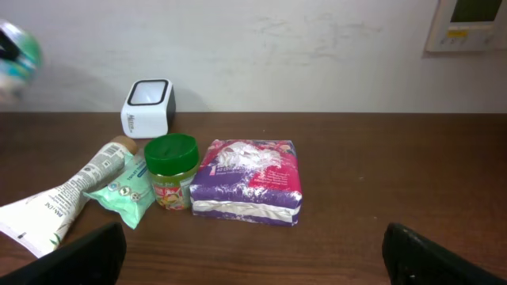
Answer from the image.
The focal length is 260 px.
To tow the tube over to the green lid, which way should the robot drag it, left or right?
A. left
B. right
B.
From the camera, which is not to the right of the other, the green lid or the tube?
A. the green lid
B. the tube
B.
